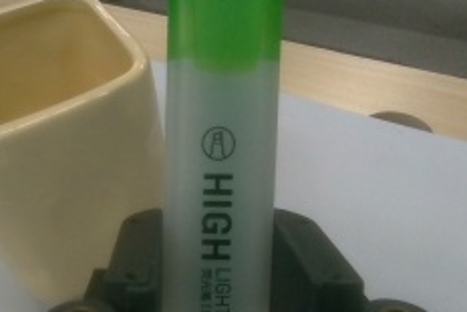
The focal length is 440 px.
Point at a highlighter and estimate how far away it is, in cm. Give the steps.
Pixel: (222, 5)
Edges: (166, 194), (273, 197)
Size in the image = sqrt((273 - 166)**2 + (197 - 194)**2) = 107 px
Real size ~ 2.1 cm
Distance from the camera = focal length * real size / size in the image = 440 * 2.1 / 107 = 8.6 cm
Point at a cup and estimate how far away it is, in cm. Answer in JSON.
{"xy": [27, 81], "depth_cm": 20.6}
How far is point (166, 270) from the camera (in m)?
0.09
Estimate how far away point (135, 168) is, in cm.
17.4
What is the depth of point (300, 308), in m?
0.08
